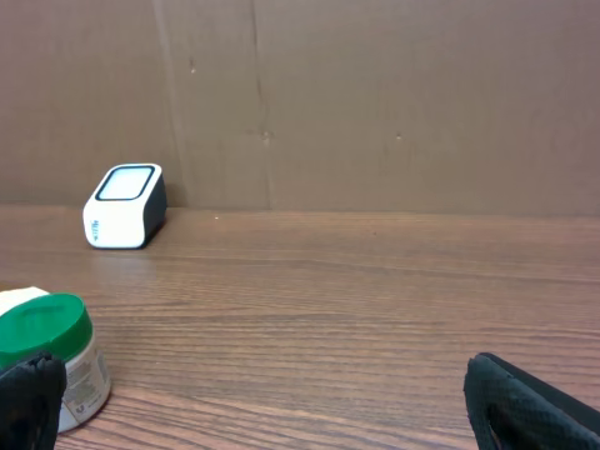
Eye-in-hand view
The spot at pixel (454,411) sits 30 centimetres from the camera.
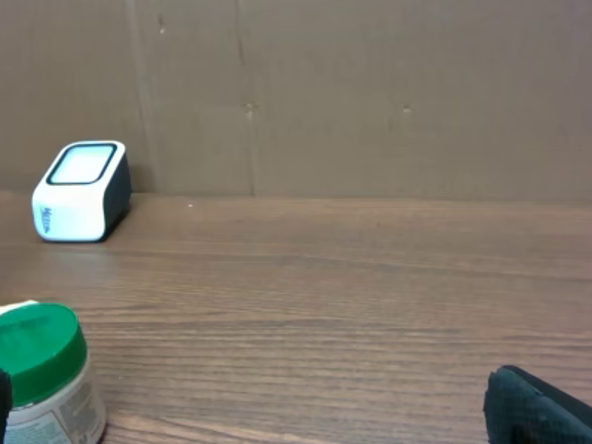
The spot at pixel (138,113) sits 64 centimetres from the camera.
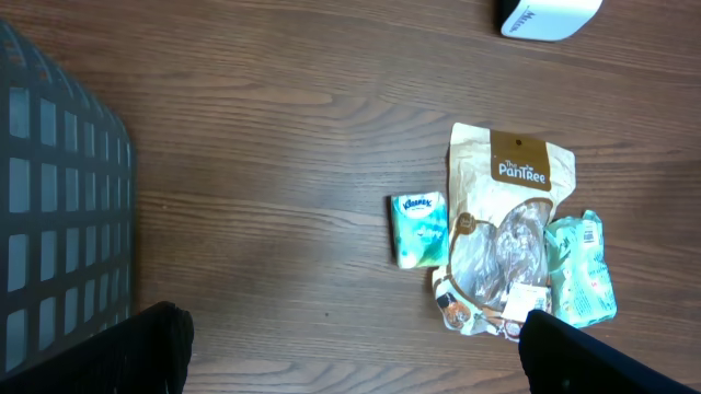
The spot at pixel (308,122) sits 38 centimetres from the camera.
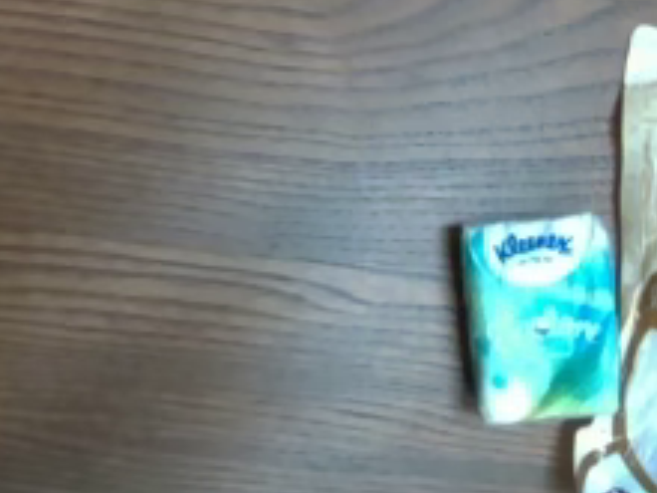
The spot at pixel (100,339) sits 37 centimetres from the camera.
